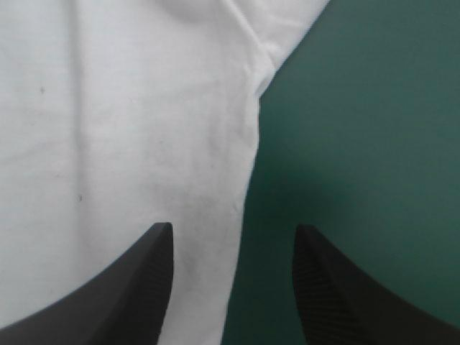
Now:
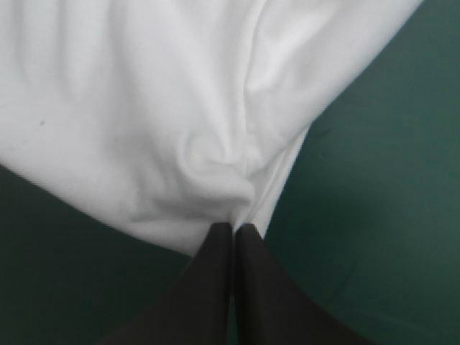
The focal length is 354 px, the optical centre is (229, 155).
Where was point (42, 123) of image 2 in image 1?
out of view
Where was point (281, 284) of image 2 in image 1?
on the gripper
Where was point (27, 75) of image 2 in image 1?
out of view
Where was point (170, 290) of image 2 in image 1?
on the gripper
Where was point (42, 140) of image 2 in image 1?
out of view
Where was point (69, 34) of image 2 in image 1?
out of view
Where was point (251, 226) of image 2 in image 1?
on the gripper
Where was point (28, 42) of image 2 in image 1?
out of view
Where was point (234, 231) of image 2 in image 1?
on the gripper
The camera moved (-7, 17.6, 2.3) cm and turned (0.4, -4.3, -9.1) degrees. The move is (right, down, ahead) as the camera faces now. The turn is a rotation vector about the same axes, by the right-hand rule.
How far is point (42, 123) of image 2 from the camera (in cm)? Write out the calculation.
In image 1: out of view, so can't triangulate
Depth ≈ 16.9 cm
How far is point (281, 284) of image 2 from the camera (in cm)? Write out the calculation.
In image 1: it moves with the camera, so can't triangulate
Depth ≈ 8.2 cm
